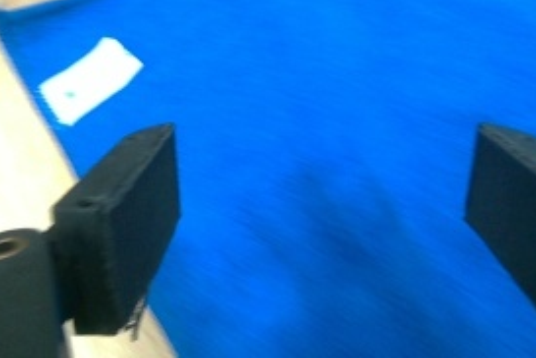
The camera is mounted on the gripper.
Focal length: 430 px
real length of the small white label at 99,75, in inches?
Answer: 1.4 inches
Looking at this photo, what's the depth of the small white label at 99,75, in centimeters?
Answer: 17.2 centimeters
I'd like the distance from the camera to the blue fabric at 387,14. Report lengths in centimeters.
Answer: 18.2 centimeters
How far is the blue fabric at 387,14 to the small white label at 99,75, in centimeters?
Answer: 12.2 centimeters
